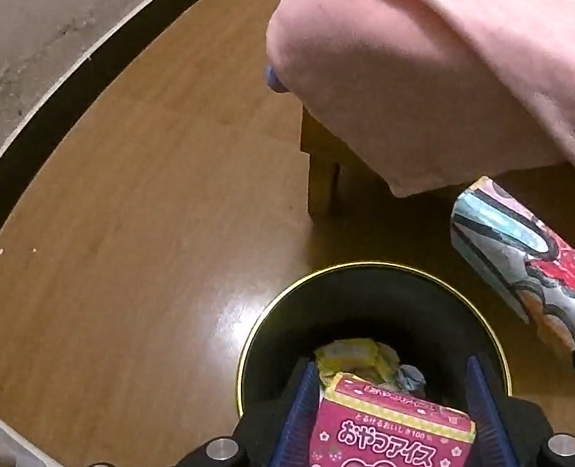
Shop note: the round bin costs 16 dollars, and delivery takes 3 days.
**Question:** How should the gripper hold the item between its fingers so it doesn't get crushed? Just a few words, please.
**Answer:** Gently, with light pressure

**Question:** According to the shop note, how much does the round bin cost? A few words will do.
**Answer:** 16 dollars

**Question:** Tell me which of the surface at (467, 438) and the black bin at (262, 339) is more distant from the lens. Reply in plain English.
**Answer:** Comparing how far the surface at (467, 438) and the black bin at (262, 339) are from the camera, the farther is the black bin at (262, 339).

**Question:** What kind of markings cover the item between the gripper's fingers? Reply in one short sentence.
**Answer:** It has pale floral designs on a deep pink background, with a yellow band along the edge.

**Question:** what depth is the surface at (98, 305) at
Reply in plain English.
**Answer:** The surface at (98, 305) has a depth from the camera of 62.6 centimeters.

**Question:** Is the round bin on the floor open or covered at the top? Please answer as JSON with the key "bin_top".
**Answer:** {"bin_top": "open"}

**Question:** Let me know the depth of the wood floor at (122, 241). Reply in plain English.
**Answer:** The scene depth at the wood floor at (122, 241) is 68.3 centimeters.

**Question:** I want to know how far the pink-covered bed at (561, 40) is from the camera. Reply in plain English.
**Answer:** In camera coordinates, the pink-covered bed at (561, 40) has a depth of 26.9 centimeters.

